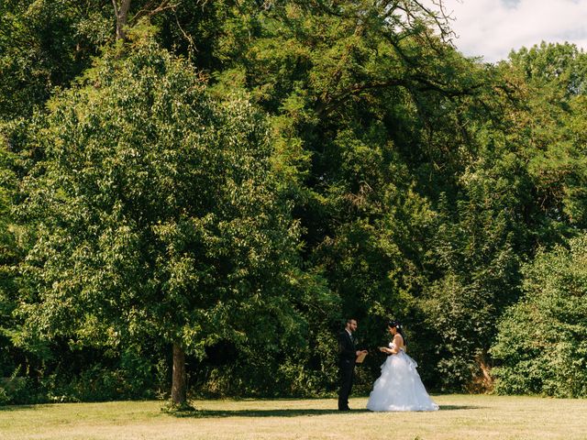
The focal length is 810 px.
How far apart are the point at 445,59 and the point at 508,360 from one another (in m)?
11.2

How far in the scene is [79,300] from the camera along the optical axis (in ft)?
55.6

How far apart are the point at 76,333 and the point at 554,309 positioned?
14884 millimetres

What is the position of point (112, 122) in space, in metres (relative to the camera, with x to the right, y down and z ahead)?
(-3.87, -2.09, 17.28)

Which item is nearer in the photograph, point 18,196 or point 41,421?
point 41,421

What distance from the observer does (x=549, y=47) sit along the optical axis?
53.5m

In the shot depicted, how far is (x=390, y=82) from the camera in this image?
3128 centimetres

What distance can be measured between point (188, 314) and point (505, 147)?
21.1m

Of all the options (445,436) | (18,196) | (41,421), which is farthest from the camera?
(18,196)

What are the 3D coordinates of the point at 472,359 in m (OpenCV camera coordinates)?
(6.73, 5.25, 30.34)

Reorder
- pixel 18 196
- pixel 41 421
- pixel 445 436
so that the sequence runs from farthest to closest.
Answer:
pixel 18 196 > pixel 41 421 > pixel 445 436

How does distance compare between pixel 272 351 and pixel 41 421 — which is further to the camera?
pixel 272 351

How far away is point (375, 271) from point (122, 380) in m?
10.2

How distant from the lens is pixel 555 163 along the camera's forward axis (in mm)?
33875

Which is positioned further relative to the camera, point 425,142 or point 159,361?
point 425,142

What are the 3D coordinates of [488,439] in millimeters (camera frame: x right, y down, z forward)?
(2811, 3169, 11664)

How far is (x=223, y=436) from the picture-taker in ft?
40.5

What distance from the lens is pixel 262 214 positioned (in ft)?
58.0

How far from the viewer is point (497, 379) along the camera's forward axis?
28.8 m

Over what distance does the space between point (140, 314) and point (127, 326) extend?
50 centimetres

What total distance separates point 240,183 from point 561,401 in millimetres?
11717

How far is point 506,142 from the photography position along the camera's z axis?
3306 cm

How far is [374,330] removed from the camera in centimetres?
3066
